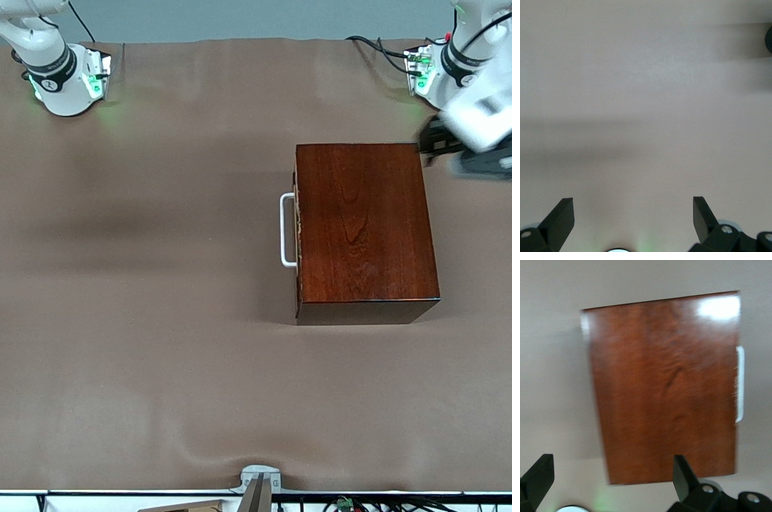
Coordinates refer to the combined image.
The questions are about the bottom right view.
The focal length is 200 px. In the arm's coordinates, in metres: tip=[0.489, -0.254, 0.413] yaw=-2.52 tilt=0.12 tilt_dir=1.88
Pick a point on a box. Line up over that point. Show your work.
Box: at (666, 386)
Spot straight below the gripper: (624, 399)
Gap right in the picture ≈ 0.075 m
Gap up in the picture ≈ 0.024 m
Picture right, in the arm's axes = (cos(yaw), sin(yaw)) = (cos(-2.52), sin(-2.52)) = (-0.813, -0.582)
Picture up, in the arm's axes = (-sin(yaw), cos(yaw)) = (0.582, -0.813)
Move = gap right · picture right + gap up · picture up = 0.075 · (-0.813, -0.582) + 0.024 · (0.582, -0.813) = (-0.047, -0.063) m
New position = tip + move = (0.489, -0.254) + (-0.047, -0.063) = (0.442, -0.317) m
Distance to move = √((-0.047)² + (-0.063)²) = 0.079 m
Lined up before moving (within 0.02 m)? 0.079 ≥ 0.02, so no
